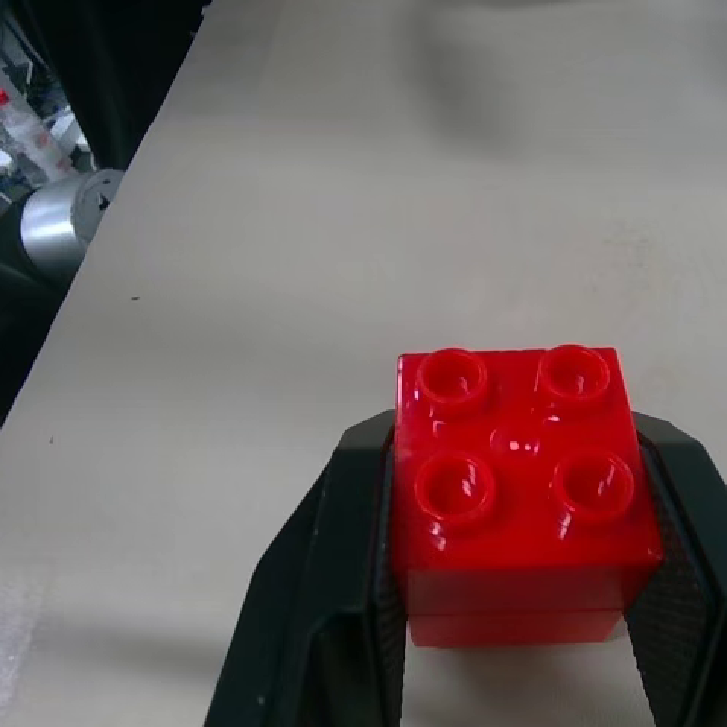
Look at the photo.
Do you know how wide the red block at x=525, y=536 is? Answer in a sentence. It's about 30 millimeters across.
Tell me the distance from the viewpoint to the red block at x=525, y=536. Answer in a sentence. It's about 68 millimeters away.
